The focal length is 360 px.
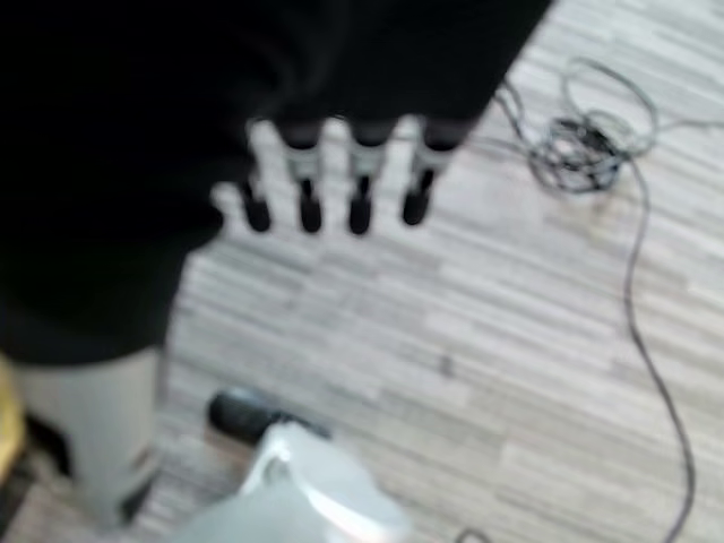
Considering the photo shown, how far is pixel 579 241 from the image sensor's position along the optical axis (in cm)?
74.7

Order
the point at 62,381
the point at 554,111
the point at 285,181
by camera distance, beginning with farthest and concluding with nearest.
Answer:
the point at 554,111, the point at 285,181, the point at 62,381

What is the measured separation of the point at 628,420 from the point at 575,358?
0.428 ft

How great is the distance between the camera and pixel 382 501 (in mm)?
235

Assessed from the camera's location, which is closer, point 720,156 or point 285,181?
point 285,181

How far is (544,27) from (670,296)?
2.623ft

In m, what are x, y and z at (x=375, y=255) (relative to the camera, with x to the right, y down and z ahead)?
(0.056, -0.064, 0.684)

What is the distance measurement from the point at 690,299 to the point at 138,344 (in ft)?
3.25

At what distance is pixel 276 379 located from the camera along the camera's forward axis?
58.1 cm

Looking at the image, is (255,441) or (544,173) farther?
(544,173)

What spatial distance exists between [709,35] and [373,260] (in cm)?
140.5

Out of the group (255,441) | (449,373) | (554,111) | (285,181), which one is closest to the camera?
(255,441)

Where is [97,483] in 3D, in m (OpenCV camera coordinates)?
(-0.063, 0.049, 0.090)

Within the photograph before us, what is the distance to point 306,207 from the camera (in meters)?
0.16

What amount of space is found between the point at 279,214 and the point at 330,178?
0.14 m

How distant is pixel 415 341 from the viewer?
631 millimetres

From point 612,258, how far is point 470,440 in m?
0.49

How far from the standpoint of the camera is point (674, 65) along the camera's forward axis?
39.79 inches

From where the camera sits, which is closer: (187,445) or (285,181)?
(187,445)

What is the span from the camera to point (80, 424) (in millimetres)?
78

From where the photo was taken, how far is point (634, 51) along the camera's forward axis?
1008 millimetres

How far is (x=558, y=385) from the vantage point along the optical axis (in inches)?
24.82

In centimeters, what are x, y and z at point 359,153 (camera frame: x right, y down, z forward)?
(0.5, -5.1, 13.5)
